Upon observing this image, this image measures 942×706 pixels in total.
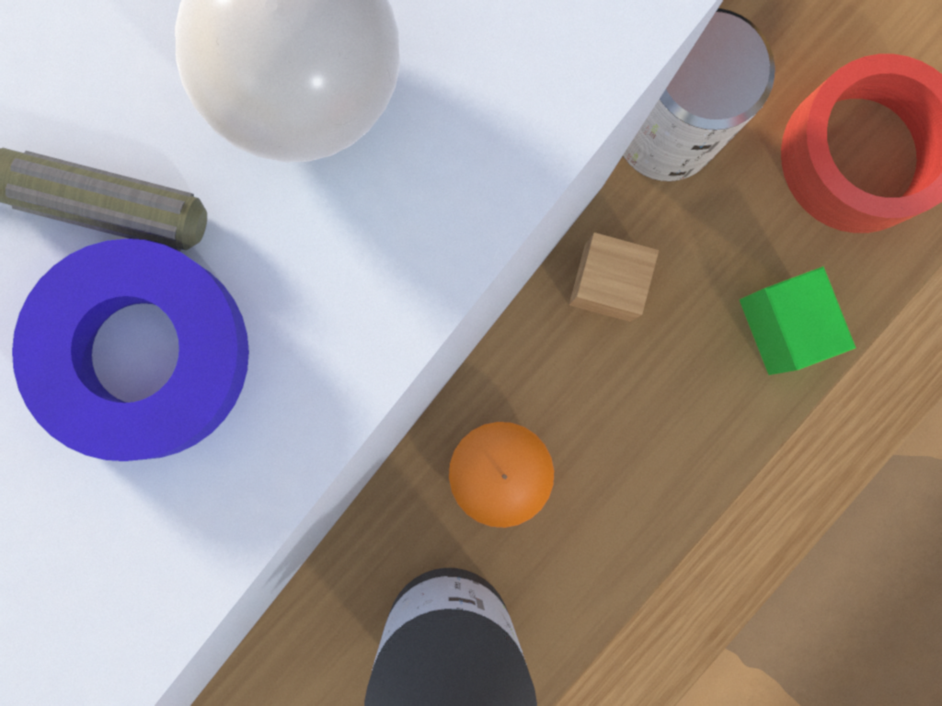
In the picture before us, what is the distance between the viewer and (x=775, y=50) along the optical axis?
67.5 cm

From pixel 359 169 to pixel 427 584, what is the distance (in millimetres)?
316

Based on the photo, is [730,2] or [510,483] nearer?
[510,483]

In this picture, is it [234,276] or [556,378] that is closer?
[234,276]

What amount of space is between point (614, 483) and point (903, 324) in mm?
1060

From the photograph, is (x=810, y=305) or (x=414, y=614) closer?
(x=414, y=614)

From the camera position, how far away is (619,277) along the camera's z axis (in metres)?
0.621

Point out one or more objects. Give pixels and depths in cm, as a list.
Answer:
- ball [288,71]: 27.7 cm

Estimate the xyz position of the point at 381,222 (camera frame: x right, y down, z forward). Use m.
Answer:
(-0.029, -0.042, 0.336)

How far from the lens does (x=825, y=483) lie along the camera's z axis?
152.8 centimetres

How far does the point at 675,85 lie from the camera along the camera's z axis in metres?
0.546

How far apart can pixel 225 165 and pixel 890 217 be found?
1.423 ft

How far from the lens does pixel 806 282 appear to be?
1.995ft

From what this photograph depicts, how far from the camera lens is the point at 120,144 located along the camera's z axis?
1.100 feet

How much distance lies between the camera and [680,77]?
54.7 centimetres

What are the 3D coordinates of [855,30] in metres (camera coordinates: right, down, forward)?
(0.250, -0.209, 0.678)

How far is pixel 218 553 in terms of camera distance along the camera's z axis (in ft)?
1.071

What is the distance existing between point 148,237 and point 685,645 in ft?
4.373
